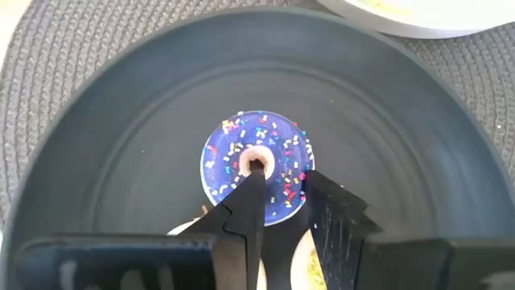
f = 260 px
What's the approach distance from the fingertips to the black plate located at (97, 162), in mm? Format: JSON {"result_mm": 9}
Give the vertical distance between the gripper's pointing direction and the purple sprinkled donut located at (256, 166) in the hand-mounted camera view. Use mm. Format: JSON Positive means up. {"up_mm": 9}
what depth is the purple sprinkled donut located at (256, 166) at
Use mm. Format: JSON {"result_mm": 110}
To get my fingers lined up with the black plate located at (97, 162), which way and how far do I move sideways, in mm? Format: JSON Use signs: + is right. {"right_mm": -81}
vertical gripper-frame offset to the black plate located at (97, 162), in mm? Format: JSON Count up as positive. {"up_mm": 8}
what sideways move puts the gripper in line with the purple sprinkled donut located at (256, 166), in mm? Format: JSON Positive means right. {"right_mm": -11}
